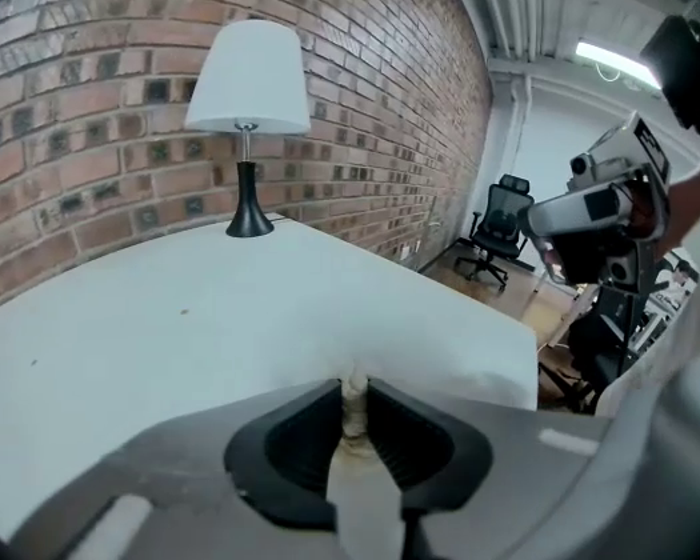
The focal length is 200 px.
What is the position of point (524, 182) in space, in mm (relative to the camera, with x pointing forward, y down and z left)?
(1624, -1040, -1860)

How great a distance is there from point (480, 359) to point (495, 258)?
3138mm

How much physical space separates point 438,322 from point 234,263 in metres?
0.281

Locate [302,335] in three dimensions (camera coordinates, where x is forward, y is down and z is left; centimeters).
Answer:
(17.7, 5.0, 4.3)

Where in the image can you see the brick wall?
(76,92)

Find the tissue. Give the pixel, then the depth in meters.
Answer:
(354,418), 0.100 meters

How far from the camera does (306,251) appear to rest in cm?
32.4

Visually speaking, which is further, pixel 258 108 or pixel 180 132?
pixel 180 132

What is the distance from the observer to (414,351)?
17.5 cm

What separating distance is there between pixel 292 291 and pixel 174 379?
147mm

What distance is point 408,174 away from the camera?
96.0cm

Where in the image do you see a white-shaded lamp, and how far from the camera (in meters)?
(250, 119), 0.220 meters

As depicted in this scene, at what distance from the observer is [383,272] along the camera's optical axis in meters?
0.295

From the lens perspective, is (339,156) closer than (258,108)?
No

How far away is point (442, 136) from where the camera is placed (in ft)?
3.557

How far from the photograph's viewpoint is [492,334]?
8.01 inches

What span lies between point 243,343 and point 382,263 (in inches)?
9.13

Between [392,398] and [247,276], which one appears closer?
[392,398]

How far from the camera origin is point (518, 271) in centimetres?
234.3

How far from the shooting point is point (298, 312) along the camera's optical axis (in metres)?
0.201
